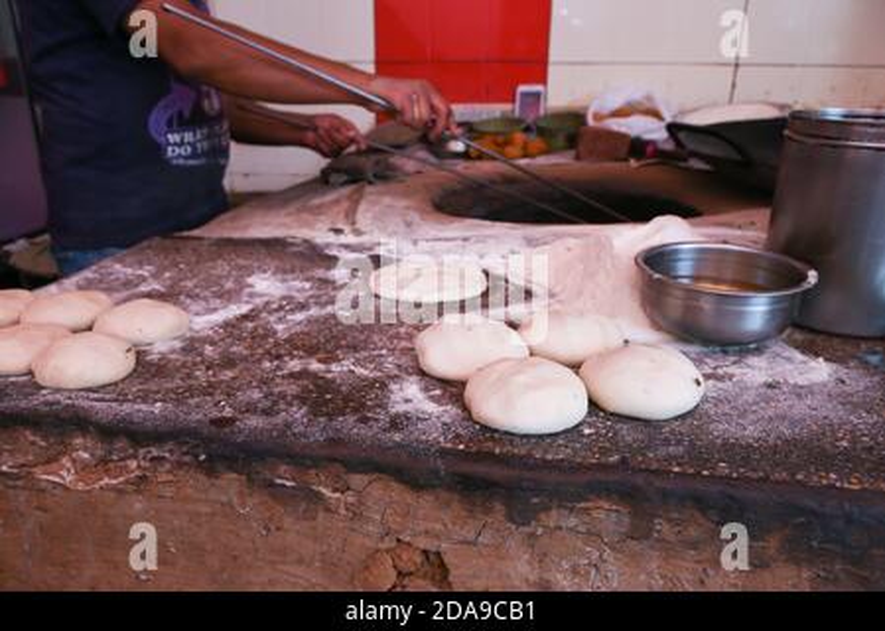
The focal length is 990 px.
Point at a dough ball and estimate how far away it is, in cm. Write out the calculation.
Pixel: (527, 397)
Opposite edges: (464, 393), (586, 401)
Size in the image = sqrt((586 - 464)^2 + (401 - 393)^2) = 122 px
Real size: about 10.6 cm
Depth = focal length * real size / size in the image = 990 * 10.6 / 122 = 86.0 cm
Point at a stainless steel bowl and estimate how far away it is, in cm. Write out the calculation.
Pixel: (722, 290)
Opposite edges: (641, 284), (813, 286)
Size in the image = sqrt((813 - 641)^2 + (286 - 284)^2) = 172 px
Real size: about 16.7 cm
Depth = focal length * real size / size in the image = 990 * 16.7 / 172 = 96.1 cm
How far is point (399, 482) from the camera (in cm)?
83.0
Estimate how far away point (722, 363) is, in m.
0.952
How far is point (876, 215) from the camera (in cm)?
94.4
